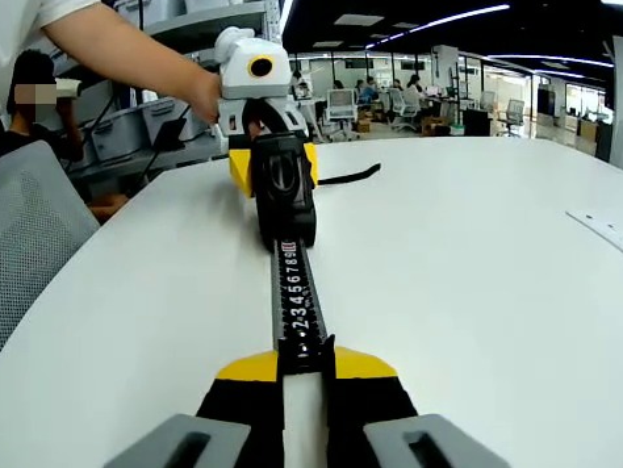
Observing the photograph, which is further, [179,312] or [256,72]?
[256,72]

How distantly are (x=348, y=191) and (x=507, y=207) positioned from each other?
188mm

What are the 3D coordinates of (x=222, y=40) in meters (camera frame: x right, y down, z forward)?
(-0.095, -0.205, 0.232)

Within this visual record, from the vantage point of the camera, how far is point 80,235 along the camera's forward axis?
0.274 meters

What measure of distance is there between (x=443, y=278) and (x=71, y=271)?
0.334 meters

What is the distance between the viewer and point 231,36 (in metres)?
0.233

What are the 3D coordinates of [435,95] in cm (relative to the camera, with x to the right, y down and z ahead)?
(229.3, -251.0, 427.5)

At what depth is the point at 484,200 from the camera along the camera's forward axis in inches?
10.58

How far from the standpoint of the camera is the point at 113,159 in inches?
43.18

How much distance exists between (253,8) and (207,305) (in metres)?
1.040

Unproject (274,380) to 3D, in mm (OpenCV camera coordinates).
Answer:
(-13, 50, 85)

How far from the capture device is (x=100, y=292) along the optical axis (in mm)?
176

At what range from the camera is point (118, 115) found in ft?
3.361

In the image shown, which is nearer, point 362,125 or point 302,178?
point 302,178

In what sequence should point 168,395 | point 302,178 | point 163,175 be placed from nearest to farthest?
point 168,395 < point 302,178 < point 163,175

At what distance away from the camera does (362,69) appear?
5088mm

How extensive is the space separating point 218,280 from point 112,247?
0.519ft

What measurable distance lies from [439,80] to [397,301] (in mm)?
6179

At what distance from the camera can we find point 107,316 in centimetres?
15.3

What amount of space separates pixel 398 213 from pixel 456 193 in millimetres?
95

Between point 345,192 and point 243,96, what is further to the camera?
point 345,192

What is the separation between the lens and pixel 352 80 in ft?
17.001

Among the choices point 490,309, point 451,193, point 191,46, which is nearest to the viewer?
point 490,309
